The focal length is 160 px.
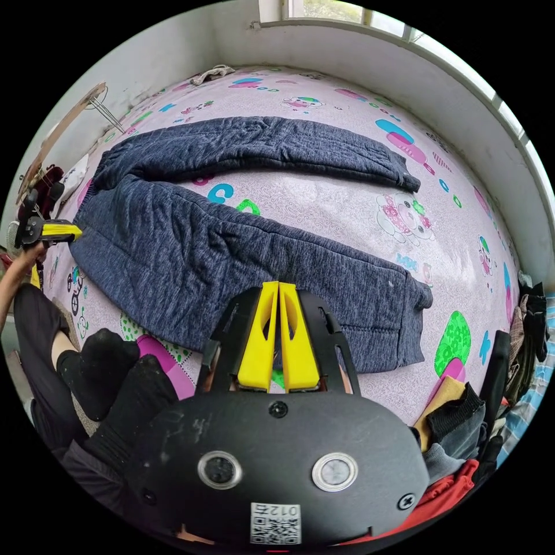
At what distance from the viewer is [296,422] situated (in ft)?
0.13

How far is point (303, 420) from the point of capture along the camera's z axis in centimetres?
4.1

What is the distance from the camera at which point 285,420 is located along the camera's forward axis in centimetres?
4.1

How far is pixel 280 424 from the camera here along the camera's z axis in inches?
1.57
